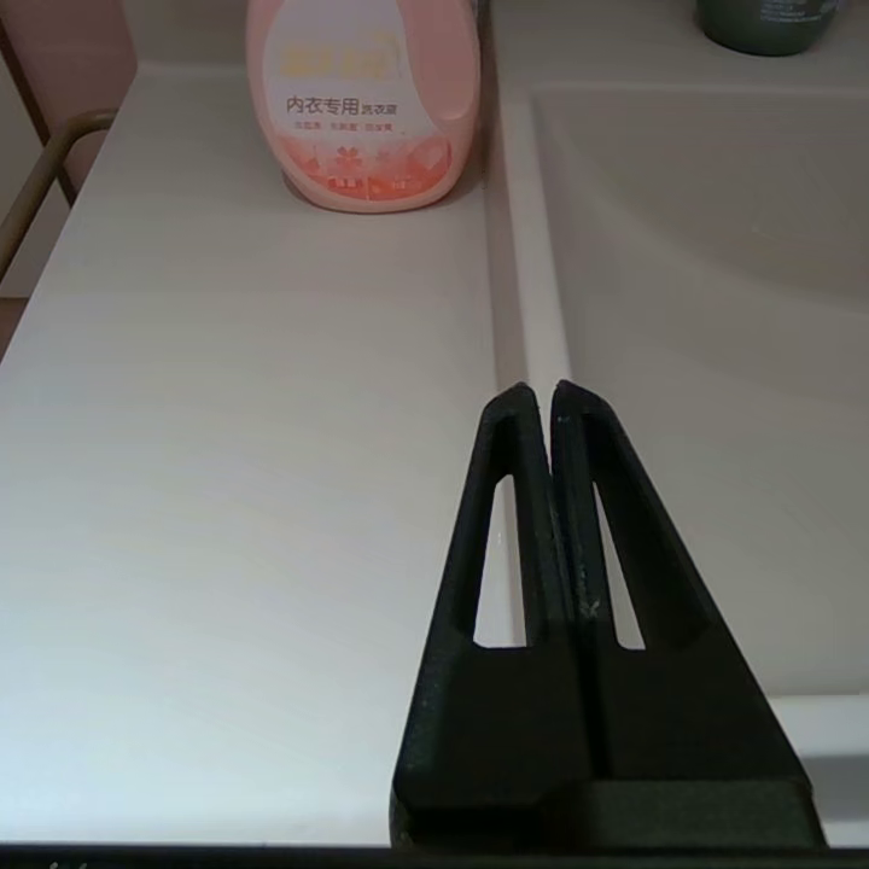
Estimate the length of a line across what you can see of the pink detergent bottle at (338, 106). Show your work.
Physical size ≈ 11.5 cm
Endpoints: (255, 106), (477, 106)
Size in the image = 477 − 255 = 222 px
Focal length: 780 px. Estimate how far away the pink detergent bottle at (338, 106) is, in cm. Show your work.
Distance = focal length × physical size / size in the image = 780 × 11.5 / 222 = 40.4 cm
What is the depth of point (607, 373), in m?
0.42
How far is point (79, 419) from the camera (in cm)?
36.1
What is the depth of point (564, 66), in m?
0.45
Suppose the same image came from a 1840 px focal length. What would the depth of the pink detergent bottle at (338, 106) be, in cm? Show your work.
Distance = focal length × physical size / size in the image = 1840 × 11.5 / 222 = 95.3 cm
